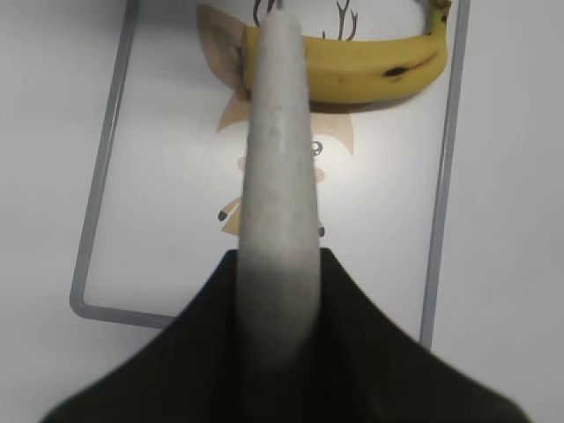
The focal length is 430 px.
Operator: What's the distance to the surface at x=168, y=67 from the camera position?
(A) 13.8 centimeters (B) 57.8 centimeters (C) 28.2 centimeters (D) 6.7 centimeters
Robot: (C) 28.2 centimeters
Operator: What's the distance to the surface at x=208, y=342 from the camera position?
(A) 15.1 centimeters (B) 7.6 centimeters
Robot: (B) 7.6 centimeters
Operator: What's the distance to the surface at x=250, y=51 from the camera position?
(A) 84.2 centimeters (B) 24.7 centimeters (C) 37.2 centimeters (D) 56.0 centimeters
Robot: (B) 24.7 centimeters
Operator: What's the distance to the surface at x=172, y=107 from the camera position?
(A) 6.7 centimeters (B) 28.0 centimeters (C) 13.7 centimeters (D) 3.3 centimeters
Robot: (B) 28.0 centimeters
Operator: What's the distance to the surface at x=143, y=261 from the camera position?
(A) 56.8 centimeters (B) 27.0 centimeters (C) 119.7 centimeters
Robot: (B) 27.0 centimeters
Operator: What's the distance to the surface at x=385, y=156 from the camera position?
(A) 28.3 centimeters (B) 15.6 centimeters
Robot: (A) 28.3 centimeters
